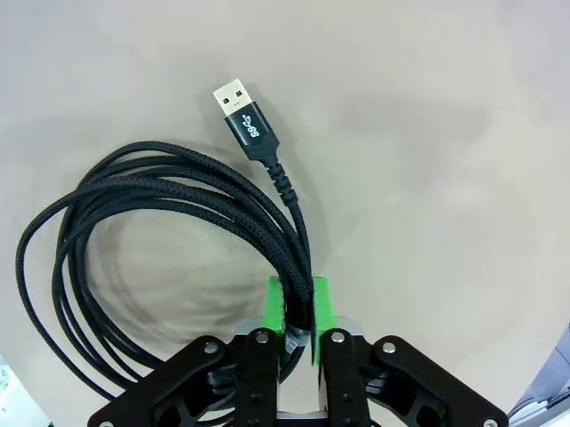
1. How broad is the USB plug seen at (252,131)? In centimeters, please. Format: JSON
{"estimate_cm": 1.4}
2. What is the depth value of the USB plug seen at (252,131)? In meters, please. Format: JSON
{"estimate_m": 0.124}
